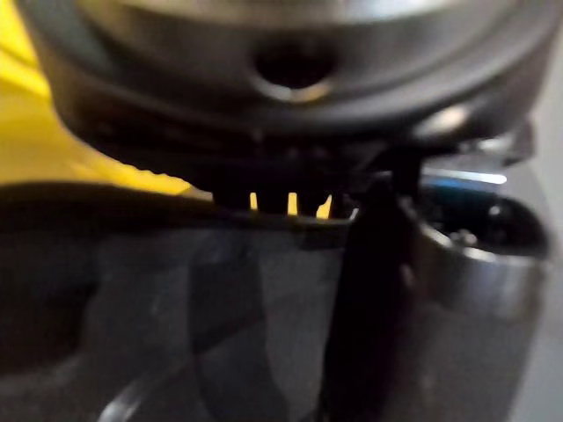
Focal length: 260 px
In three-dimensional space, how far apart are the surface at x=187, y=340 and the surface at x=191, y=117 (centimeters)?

4.8cm

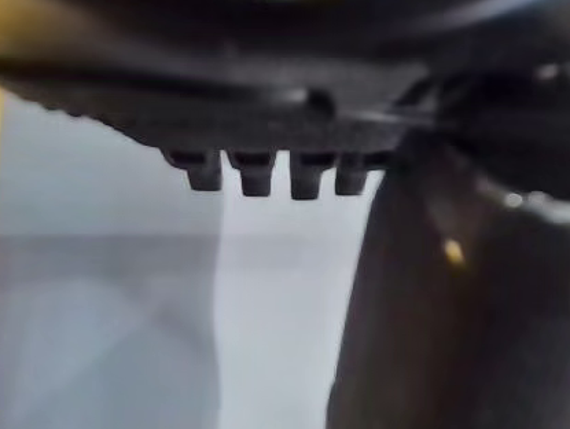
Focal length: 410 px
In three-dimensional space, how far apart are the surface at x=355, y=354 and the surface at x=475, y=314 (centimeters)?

2.4cm

